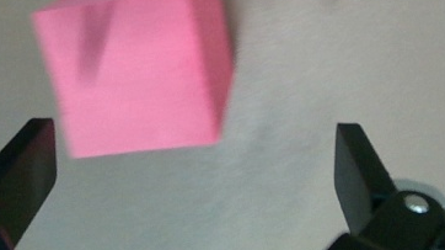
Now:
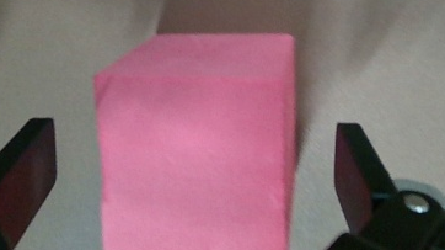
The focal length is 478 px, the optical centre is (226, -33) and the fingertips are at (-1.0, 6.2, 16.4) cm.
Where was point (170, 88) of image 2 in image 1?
[103, 13]
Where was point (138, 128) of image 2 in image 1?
[81, 51]
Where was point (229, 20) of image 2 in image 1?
out of view
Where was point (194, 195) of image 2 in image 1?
[135, 95]
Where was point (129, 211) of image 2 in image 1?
[86, 118]
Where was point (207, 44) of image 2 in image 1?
out of view
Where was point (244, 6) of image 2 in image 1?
out of view
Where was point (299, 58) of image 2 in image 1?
out of view
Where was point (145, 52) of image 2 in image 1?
out of view
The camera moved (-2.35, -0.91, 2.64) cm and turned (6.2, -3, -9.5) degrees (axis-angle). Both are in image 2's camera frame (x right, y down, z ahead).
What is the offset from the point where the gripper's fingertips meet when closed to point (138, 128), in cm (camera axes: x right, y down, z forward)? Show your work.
Match in image 1: (81, 51)
Lens distortion: small
With the camera's turn undone = (81, 51) rotated by (-6.2, 3, 9.5) degrees = (89, 80)
Shift in x = 89 - 138 = -49 px
Pixels from centre = 89 - 226 = -137 px
Depth = (focal length * move right - pixels from centre * move ahead) / shift = (478 * (-2.35) - (-137) * 2.64) / (-49) = (-1123.3 - (-361.68)) / (-49) = -761.62 / (-49) = 15.5 cm
Right of the camera = (x - centre x) * depth / focal length = (138 - 226) * 15.5 / 478 = -2.9 cm
Down from the camera = (y - centre y) * depth / focal length = (128 - (-33)) * 15.5 / 478 = 5.2 cm
From the fingertips = (right, down, depth) - fingertips = (-2.9, 5.2, 15.5) - (-1.0, 6.2, 16.4) = (-1.9, -1.0, -0.9) cm
Is that point where the fingertips would close? maybe
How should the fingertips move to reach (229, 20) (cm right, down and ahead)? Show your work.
Match in image 1: out of view, so can't triangulate
Depth ~ 19.9 cm
Right of the camera = (x - centre x) * depth / focal length = (229 - 226) * 19.9 / 478 = 0.1 cm
Down from the camera = (y - centre y) * depth / focal length = (20 - (-33)) * 19.9 / 478 = 2.2 cm
From the fingertips = (right, down, depth) - fingertips = (0.1, 2.2, 19.9) - (-1.0, 6.2, 16.4) = (1.1, -4.0, 3.5) cm
Is that point where the fingertips would close? no
